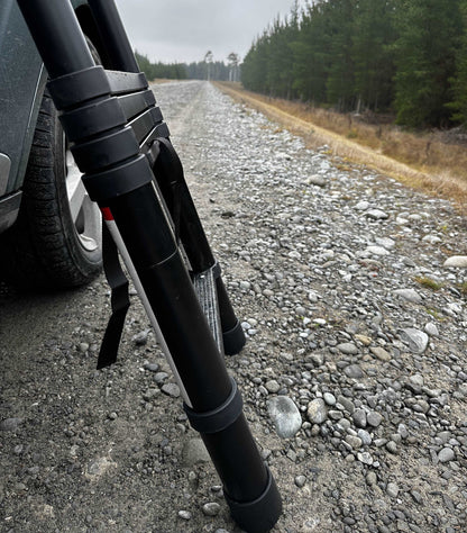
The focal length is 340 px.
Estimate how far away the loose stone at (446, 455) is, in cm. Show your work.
Endpoints: (437, 455), (454, 455)
True size ≈ 8.3 cm
Size in the image = 454 - 437 = 17 px
Distance = focal length * true size / size in the image = 340 * 8.3 / 17 = 166.0 cm
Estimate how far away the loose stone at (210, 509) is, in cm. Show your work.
Endpoints: (202, 509), (220, 509)
True size ≈ 7.2 cm
Size in the image = 220 - 202 = 18 px
Distance = focal length * true size / size in the image = 340 * 7.2 / 18 = 136.0 cm
